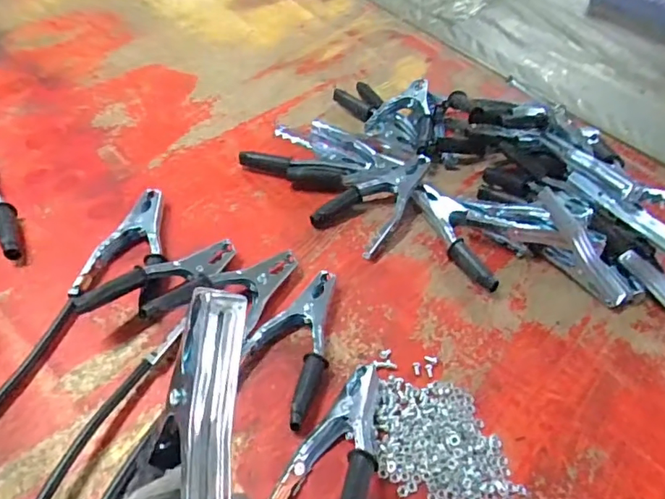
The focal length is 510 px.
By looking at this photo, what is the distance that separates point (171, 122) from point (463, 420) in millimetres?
485

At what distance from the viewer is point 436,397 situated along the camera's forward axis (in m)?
0.436

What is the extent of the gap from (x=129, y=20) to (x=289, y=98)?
0.982ft

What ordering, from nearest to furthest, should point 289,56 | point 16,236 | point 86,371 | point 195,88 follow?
1. point 86,371
2. point 16,236
3. point 195,88
4. point 289,56

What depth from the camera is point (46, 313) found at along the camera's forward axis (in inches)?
18.22

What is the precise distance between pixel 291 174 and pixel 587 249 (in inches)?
12.64

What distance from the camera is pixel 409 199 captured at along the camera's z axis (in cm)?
57.2

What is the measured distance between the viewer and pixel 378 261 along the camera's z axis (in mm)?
527

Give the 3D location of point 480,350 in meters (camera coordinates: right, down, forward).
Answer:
(0.139, 0.094, 0.471)

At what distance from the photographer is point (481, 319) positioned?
492mm

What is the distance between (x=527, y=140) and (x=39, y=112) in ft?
1.964

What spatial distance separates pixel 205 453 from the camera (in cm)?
19.7

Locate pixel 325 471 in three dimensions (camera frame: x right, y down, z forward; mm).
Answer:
(-5, 171, 390)

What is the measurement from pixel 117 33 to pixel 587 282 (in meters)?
0.713

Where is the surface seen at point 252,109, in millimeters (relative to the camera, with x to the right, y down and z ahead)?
(-105, -184, 669)

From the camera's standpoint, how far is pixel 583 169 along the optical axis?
52.7 centimetres

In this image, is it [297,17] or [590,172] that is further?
[297,17]

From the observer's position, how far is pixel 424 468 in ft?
1.296

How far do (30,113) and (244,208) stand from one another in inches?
12.15

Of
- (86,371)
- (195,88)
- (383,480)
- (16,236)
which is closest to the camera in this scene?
(383,480)

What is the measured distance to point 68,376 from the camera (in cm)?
43.0

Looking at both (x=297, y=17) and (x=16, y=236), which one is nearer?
(x=16, y=236)

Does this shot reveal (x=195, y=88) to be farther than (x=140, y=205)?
Yes
